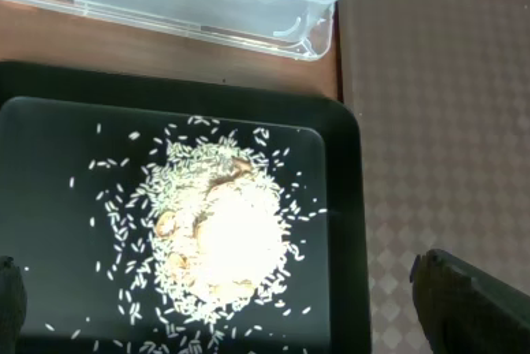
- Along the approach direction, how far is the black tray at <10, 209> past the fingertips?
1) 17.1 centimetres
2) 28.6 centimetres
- 1)
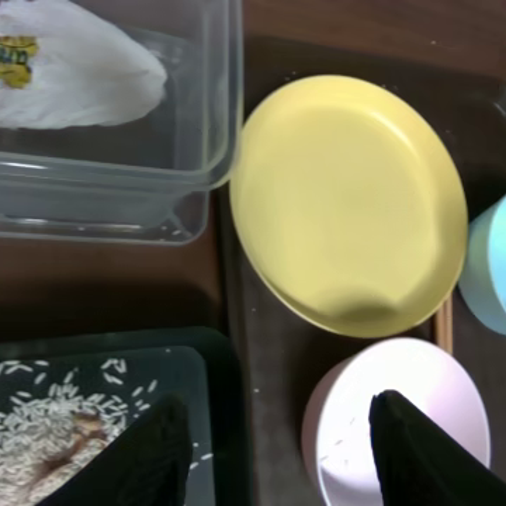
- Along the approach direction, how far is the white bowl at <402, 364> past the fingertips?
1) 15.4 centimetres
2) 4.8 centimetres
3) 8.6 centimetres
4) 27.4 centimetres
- 1)
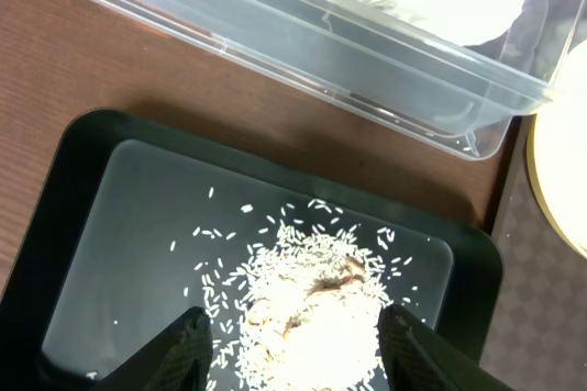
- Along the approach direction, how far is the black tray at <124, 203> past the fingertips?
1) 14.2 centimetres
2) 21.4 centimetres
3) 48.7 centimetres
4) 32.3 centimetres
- 1)
